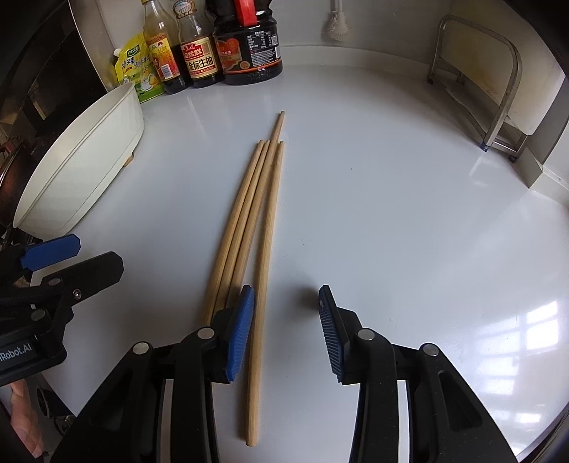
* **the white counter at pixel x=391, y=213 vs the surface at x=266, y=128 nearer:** white counter at pixel x=391, y=213
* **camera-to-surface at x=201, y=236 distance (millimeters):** 156
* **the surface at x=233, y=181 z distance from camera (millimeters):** 177
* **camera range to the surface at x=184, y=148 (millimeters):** 212
